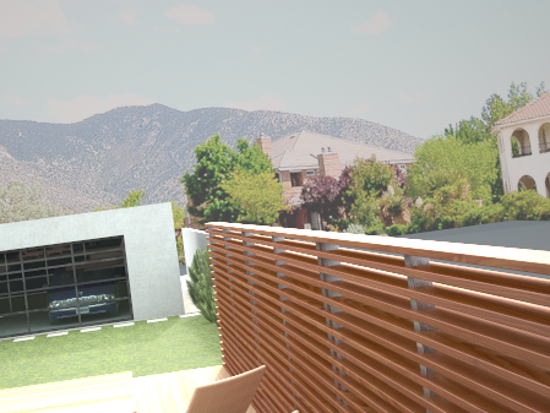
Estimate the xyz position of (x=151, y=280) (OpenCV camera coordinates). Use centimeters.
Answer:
(-308, 181, 2702)

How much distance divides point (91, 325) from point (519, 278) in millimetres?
24213

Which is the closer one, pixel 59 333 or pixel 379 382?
pixel 379 382

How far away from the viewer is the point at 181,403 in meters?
11.3

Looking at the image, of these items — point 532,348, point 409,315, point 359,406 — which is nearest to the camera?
point 532,348

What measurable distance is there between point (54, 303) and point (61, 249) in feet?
4.36

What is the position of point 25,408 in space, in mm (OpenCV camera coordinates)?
(-2439, 1959, 10659)

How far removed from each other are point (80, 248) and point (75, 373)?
8.33m

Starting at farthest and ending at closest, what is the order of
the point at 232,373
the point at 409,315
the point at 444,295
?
the point at 232,373 > the point at 409,315 > the point at 444,295

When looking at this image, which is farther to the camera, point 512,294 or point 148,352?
point 148,352

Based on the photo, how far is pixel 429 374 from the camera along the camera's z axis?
4414 mm

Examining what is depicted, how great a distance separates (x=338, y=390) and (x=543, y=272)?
10.9 feet

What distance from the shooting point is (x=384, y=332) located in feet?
16.8

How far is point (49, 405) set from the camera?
10700mm

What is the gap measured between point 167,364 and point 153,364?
0.33m

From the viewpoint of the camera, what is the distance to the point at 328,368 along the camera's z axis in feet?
21.1

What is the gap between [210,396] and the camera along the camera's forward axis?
24.1 feet

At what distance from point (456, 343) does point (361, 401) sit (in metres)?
1.89

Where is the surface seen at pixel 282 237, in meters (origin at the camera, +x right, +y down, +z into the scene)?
(0.05, 0.22, 8.04)

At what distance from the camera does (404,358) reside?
486cm

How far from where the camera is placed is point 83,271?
26928mm

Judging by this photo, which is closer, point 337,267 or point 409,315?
point 409,315

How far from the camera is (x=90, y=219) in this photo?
87.9 ft
